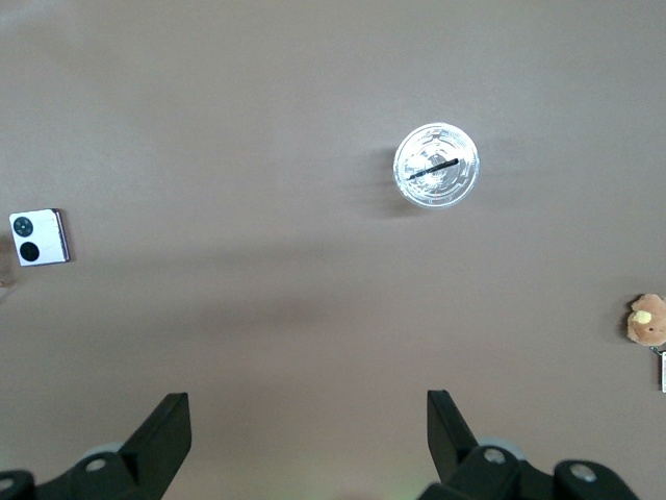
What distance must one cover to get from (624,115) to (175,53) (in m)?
0.660

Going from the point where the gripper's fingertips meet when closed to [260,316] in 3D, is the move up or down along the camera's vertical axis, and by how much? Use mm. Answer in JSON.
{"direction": "down", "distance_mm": 44}

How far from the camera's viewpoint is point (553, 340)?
0.634 meters

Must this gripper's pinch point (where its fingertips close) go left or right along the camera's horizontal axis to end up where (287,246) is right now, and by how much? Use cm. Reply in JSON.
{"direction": "left", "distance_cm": 6.4}

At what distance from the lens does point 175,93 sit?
23.61 inches

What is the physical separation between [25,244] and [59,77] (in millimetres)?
263

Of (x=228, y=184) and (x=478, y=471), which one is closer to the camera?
(x=478, y=471)

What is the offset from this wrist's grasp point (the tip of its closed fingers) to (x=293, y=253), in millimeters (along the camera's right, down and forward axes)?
(-54, -57, 467)

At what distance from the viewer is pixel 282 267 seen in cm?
63.5

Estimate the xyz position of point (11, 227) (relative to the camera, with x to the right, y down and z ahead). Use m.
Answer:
(-0.508, -0.038, 0.626)

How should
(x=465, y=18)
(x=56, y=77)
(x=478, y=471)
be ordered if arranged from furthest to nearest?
(x=56, y=77), (x=465, y=18), (x=478, y=471)

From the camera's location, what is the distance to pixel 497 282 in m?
0.623

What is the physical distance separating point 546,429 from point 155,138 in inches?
30.78

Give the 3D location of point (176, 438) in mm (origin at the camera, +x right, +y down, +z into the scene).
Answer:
(-55, 64, 137)

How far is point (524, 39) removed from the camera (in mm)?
564

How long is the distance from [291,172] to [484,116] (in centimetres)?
29.4

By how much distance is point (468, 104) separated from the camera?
22.91 inches

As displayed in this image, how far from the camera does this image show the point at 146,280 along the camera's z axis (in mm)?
650

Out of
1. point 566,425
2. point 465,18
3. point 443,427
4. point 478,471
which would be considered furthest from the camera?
point 566,425

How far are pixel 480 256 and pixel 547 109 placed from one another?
9.16 inches

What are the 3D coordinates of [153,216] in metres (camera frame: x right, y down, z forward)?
(-0.287, -0.056, 0.632)

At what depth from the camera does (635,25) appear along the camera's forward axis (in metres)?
0.554

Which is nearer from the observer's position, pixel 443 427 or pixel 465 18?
pixel 443 427

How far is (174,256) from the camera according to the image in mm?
641

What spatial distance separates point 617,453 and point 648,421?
2.88 inches

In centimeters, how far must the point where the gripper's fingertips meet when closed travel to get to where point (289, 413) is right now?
55.8
